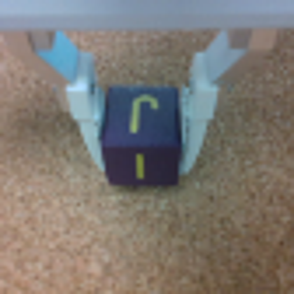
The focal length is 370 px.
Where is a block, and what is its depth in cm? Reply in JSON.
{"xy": [141, 134], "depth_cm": 18.1}
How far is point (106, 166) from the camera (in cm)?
19.3
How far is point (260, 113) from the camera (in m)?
0.223
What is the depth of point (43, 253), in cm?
19.8
